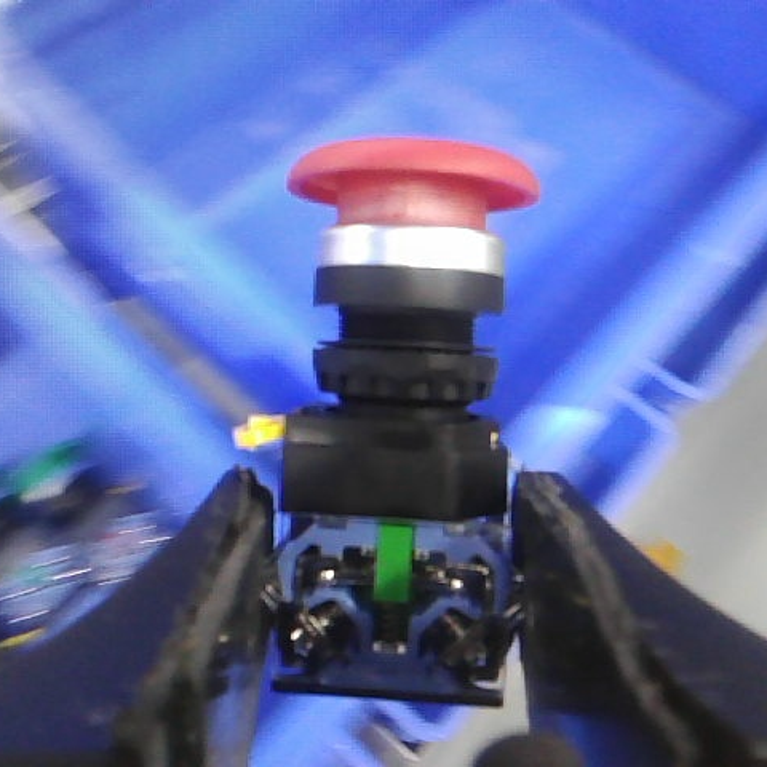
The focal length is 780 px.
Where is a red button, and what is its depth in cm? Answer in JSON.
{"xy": [398, 182], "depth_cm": 10.7}
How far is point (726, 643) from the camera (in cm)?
7.2
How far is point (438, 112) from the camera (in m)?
0.56
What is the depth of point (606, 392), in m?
0.28
